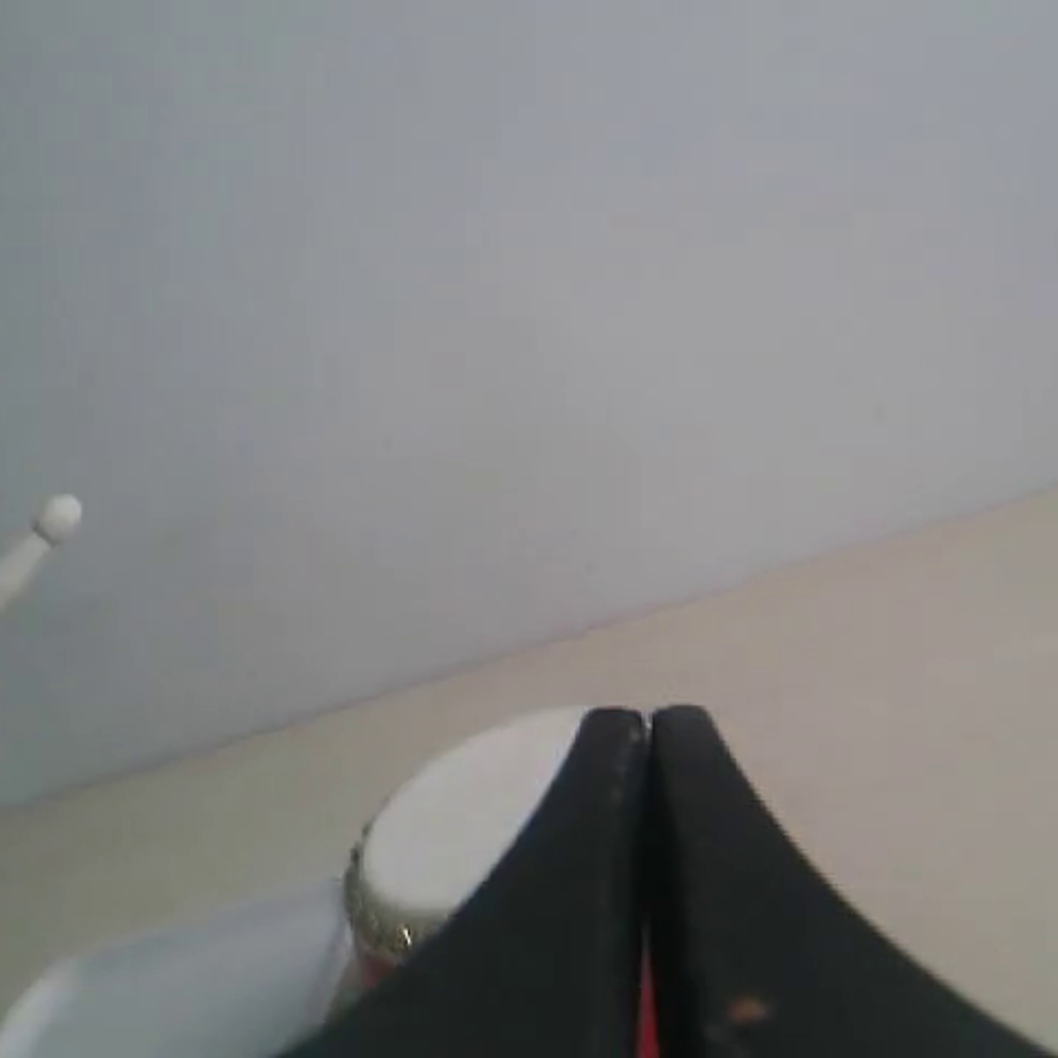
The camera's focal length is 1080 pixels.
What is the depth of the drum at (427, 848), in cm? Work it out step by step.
True span ≈ 9.8 cm
Edge pixels: (355, 933), (546, 711)
Span in the image = √((546 - 355)² + (933 - 711)²) = 293 px
Distance = focal length · true span / span in the image = 1080 · 9.8 / 293 = 36.1 cm
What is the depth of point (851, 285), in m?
0.63
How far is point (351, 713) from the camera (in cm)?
73.4
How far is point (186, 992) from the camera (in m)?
0.51
